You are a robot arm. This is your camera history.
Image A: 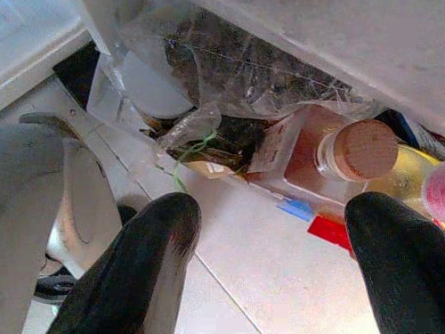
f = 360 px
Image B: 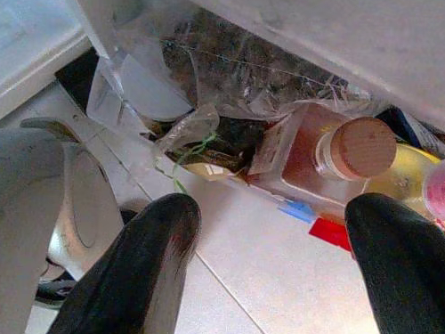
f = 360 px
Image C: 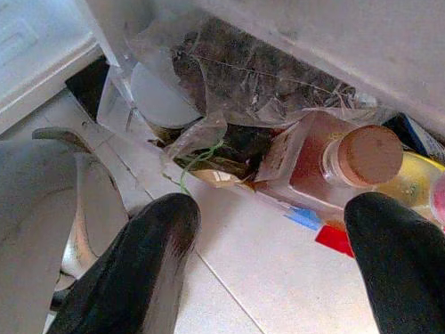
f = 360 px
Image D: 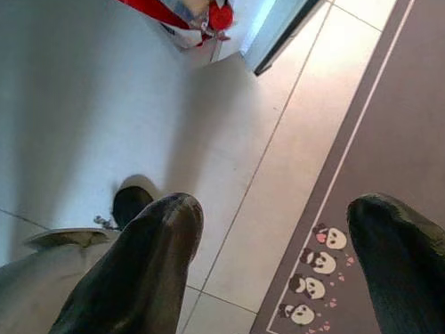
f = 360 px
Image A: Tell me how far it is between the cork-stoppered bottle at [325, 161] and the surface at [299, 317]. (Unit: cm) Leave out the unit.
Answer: 49.1
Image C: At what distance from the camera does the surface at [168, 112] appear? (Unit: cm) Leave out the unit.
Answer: 35.7
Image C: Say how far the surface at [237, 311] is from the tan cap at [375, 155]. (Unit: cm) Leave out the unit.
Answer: 49.9
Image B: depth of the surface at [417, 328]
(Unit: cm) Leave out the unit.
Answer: 6.3
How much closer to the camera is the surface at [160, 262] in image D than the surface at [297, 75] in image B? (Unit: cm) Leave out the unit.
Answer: 14.3
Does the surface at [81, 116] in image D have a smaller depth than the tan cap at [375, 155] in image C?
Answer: No
